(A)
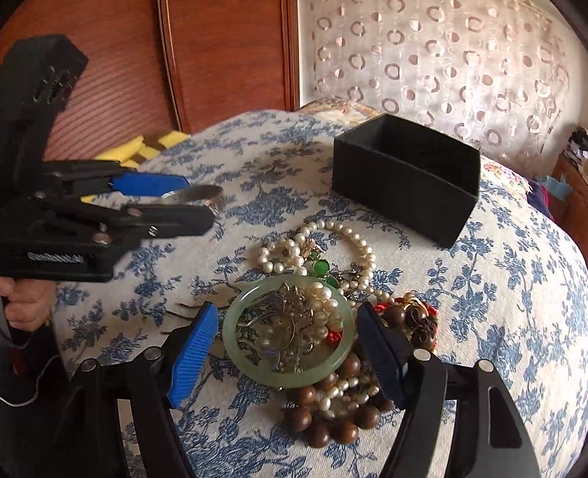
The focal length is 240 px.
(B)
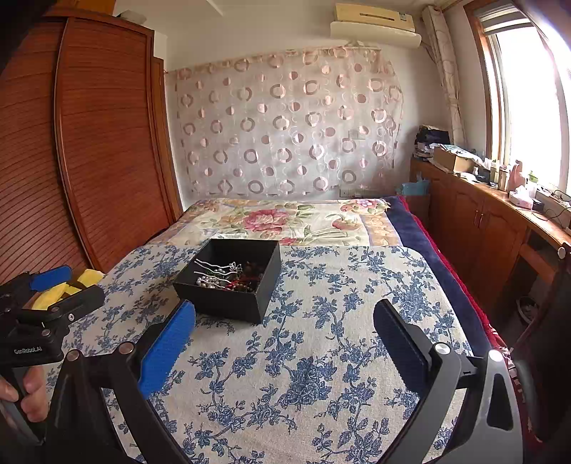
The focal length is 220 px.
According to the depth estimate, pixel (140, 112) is 36.9 inches from the camera.
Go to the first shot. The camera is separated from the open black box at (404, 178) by 6.6 inches.
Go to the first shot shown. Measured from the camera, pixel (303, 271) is 6.3 inches away.
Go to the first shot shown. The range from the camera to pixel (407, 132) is 9.6 inches.
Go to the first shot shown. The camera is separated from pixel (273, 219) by 8.1 inches.
